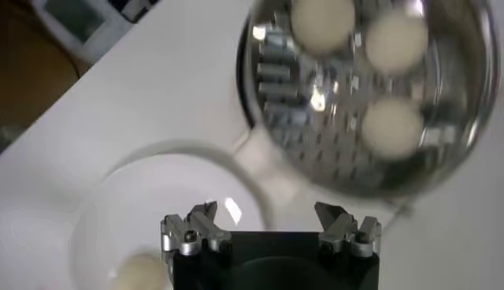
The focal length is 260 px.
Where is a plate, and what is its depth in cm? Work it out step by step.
Position in the image: (160, 185)
Edges: (71, 243), (239, 180)
Size in the image = sqrt((239 - 71)^2 + (243 - 180)^2) = 179 px
Actual size ≈ 28.7 cm
Distance from the camera = focal length * actual size / size in the image = 260 * 28.7 / 179 = 41.7 cm
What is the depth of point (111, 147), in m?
0.423
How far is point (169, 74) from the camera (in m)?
0.436
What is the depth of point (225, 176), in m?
0.439
